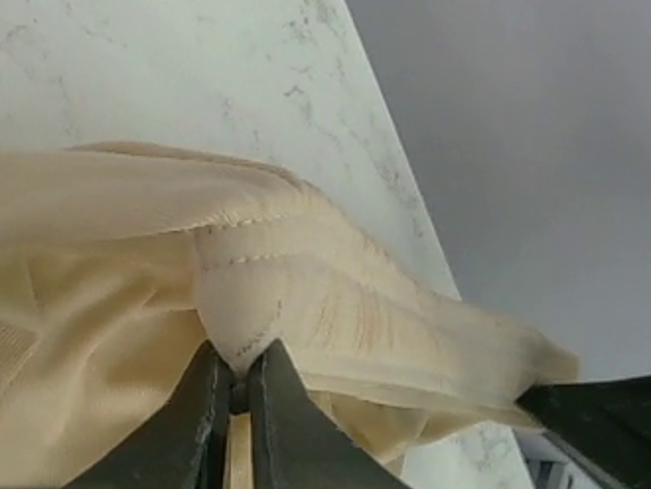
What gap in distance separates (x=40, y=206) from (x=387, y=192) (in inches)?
9.95

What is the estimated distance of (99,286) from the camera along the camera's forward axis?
19.3 cm

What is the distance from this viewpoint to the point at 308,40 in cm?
34.5

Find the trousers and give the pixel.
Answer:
(101, 259)

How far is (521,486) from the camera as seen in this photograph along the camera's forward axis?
49.8 cm

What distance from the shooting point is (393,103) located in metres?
0.457

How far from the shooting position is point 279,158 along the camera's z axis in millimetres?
315

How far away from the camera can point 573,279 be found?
1.584 ft

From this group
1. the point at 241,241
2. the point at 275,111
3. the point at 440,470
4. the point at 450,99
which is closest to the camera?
the point at 241,241

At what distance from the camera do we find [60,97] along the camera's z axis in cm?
22.3

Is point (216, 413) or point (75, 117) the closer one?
point (216, 413)

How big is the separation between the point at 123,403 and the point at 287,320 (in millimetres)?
87

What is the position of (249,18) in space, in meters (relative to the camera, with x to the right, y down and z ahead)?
(-0.031, -0.090, 0.309)

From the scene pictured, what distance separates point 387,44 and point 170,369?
0.273 meters

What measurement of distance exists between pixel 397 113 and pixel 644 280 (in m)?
0.172

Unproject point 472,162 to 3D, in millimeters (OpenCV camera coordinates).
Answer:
(85, -48, 463)

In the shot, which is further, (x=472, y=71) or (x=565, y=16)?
(x=472, y=71)

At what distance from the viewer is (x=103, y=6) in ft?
0.795
